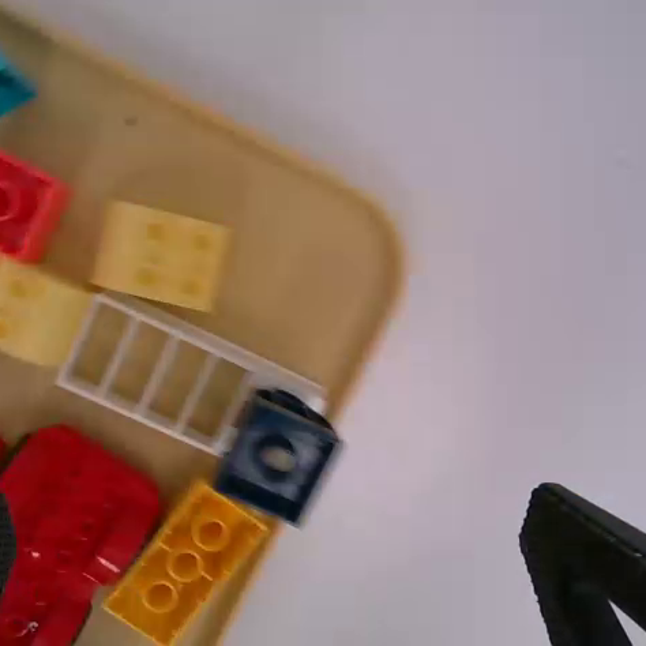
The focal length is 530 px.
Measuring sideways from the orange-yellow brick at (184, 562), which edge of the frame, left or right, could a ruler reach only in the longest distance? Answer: right
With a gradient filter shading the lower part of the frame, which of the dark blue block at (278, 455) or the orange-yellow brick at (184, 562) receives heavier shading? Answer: the orange-yellow brick
